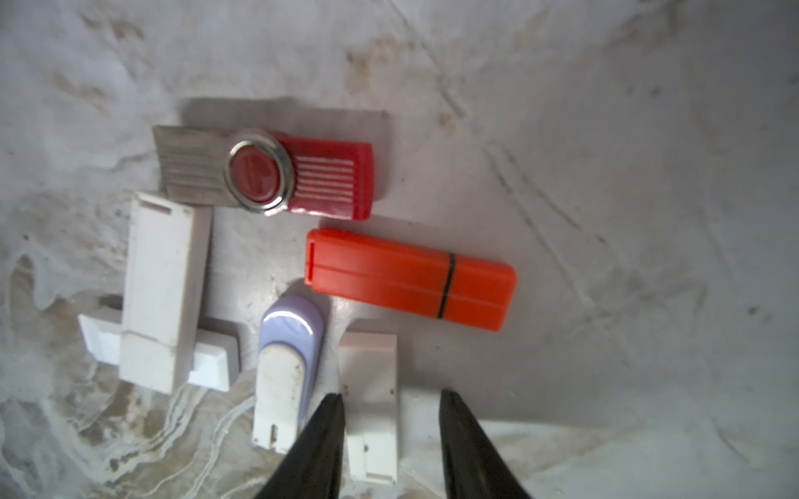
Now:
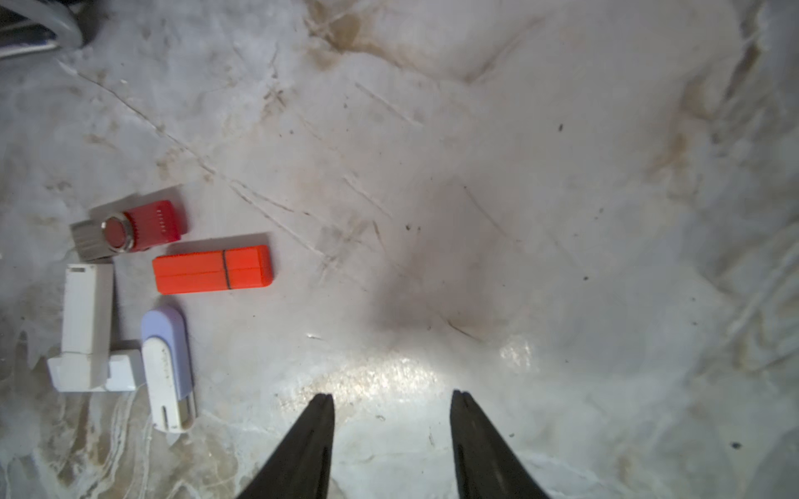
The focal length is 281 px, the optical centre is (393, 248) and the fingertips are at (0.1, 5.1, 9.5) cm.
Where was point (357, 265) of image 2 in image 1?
[638, 333]
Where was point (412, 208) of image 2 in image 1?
[775, 287]
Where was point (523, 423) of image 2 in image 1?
out of view
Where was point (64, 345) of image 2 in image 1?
[128, 321]
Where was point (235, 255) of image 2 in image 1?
[468, 276]
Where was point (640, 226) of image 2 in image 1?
out of view
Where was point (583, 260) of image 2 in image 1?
out of view
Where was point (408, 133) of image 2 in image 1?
out of view
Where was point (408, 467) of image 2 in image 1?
out of view
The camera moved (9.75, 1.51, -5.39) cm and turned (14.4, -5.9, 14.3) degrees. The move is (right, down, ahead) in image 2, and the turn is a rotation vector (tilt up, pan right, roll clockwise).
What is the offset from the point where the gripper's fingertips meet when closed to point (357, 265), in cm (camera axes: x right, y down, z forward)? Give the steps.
Same point in image 1: (638, 333)
Lens distortion: small
Corrected for the turn = (638, 333) rotated by (-14.4, 5.9, -14.3) degrees = (748, 348)
Disparity in x = 748 - 357 = 391 px
Pixels from centre = 748 - 393 = 355 px
Depth = (focal length * move right - pixels from centre * move ahead) / disparity = (281 * 9.75 - 355 * (-5.39)) / 391 = (2739.75 - (-1913.45)) / 391 = 4653.2 / 391 = 11.9 cm
Right of the camera = (x - centre x) * depth / focal length = (357 - 393) * 11.9 / 281 = -1.5 cm
Down from the camera = (y - centre y) * depth / focal length = (265 - 248) * 11.9 / 281 = 0.7 cm
Offset = (right, down, depth) - fingertips = (-1.5, 0.7, 11.9) - (0.1, 5.1, 9.5) = (-1.6, -4.4, 2.4) cm
Would closing now pinch that exact spot? no
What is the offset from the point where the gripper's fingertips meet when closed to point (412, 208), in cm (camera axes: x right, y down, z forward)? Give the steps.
Same point in image 1: (775, 287)
Lens distortion: small
Corrected for the turn = (775, 287) rotated by (-14.4, 5.9, -14.3) degrees = (890, 253)
Disparity in x = 890 - 412 = 478 px
Pixels from centre = 890 - 393 = 497 px
Depth = (focal length * move right - pixels from centre * move ahead) / disparity = (281 * 9.75 - 497 * (-5.39)) / 478 = (2739.75 - (-2678.83)) / 478 = 5418.58 / 478 = 11.3 cm
Right of the camera = (x - centre x) * depth / focal length = (412 - 393) * 11.3 / 281 = 0.8 cm
Down from the camera = (y - centre y) * depth / focal length = (208 - 248) * 11.3 / 281 = -1.6 cm
Offset = (right, down, depth) - fingertips = (0.8, -1.6, 11.3) - (0.1, 5.1, 9.5) = (0.7, -6.7, 1.8) cm
Would closing now pinch that exact spot? no
